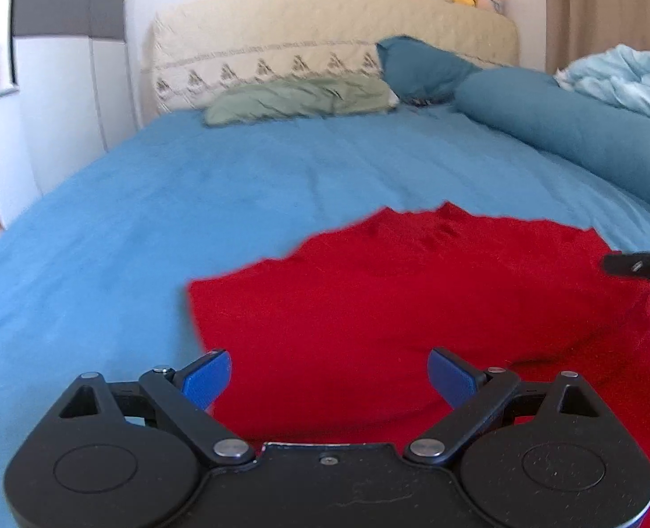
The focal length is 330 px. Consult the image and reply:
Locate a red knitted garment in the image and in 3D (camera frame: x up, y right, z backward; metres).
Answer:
[400,297], at (-0.024, 0.055, -0.233)

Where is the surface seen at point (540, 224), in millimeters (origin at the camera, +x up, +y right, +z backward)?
(49, 253, -327)

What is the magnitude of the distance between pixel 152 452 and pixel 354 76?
125.1 centimetres

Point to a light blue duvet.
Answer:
[627,79]

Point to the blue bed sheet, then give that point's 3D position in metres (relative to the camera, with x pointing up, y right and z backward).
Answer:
(199,190), at (0.110, -0.185, -0.457)

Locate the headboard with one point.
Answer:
(324, 39)

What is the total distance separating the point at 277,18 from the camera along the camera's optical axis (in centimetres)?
113.6

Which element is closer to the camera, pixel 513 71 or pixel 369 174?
pixel 369 174

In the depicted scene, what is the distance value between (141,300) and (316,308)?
149mm

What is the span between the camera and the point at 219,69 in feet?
3.96

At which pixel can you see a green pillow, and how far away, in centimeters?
[298,99], 97.8 centimeters

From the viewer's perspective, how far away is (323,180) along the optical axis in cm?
46.6

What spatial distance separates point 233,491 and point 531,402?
8.5 cm

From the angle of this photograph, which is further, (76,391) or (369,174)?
(369,174)

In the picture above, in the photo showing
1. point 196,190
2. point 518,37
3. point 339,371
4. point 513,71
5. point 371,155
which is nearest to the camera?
point 339,371

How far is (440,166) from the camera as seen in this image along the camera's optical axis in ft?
1.72

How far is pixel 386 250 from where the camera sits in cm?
29.1

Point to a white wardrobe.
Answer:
(66, 79)

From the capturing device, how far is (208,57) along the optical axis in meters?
1.18

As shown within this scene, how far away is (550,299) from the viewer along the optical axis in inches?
8.69

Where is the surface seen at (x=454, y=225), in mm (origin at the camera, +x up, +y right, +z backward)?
(41, 135, -327)

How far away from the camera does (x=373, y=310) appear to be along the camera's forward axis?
22.3cm

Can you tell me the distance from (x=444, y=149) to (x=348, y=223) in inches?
15.33
